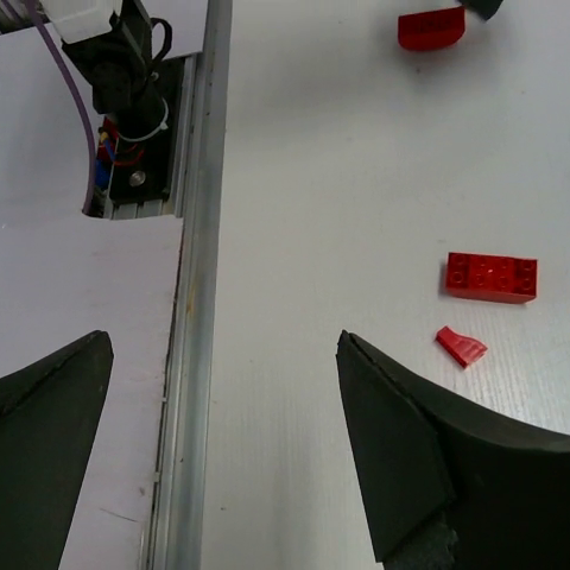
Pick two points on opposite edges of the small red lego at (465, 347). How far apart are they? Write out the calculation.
Physical size ≈ 3.3 cm
Edges: (445, 327), (477, 360)
Size in pixels = √((477 - 445)² + (360 - 327)²) = 46 px
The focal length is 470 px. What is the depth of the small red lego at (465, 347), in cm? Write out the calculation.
Depth = focal length × physical size / size in pixels = 470 × 3.3 / 46 = 33.7 cm
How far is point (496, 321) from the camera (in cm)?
35.9
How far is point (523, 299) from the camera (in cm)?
35.0
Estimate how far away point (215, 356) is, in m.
0.413
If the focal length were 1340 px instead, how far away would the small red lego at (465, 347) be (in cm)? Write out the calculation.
Depth = focal length × physical size / size in pixels = 1340 × 3.3 / 46 = 96.1 cm
